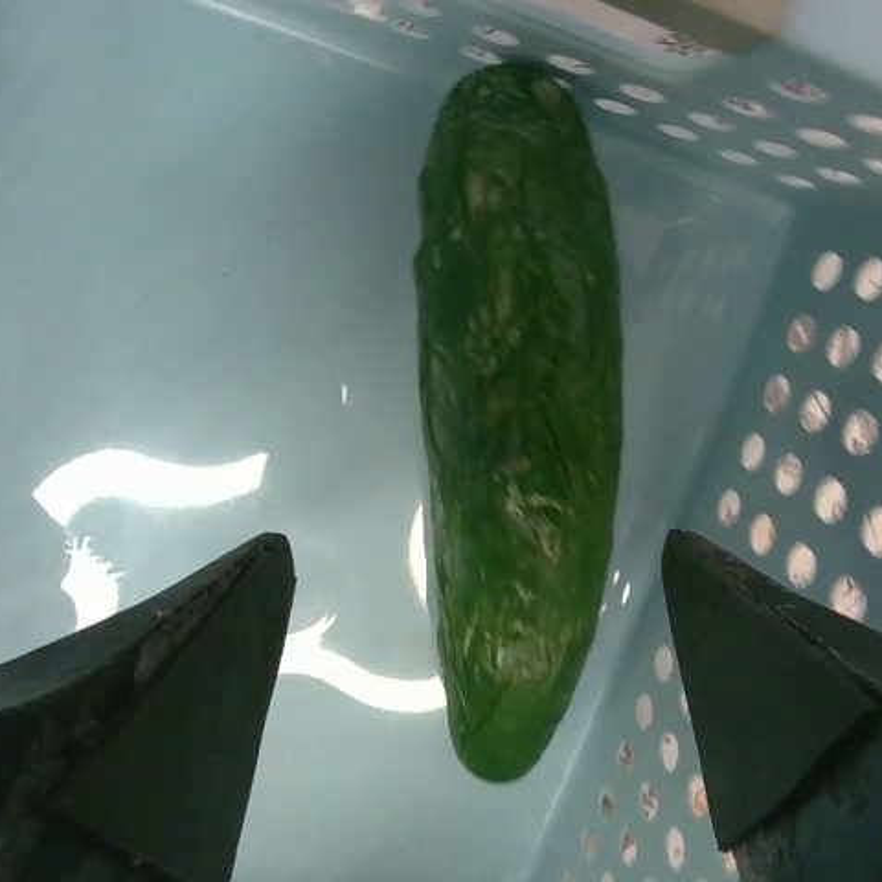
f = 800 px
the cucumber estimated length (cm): 16
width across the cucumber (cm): 4
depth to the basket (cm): 17
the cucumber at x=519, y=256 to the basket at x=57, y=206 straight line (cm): 10
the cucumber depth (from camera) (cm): 15
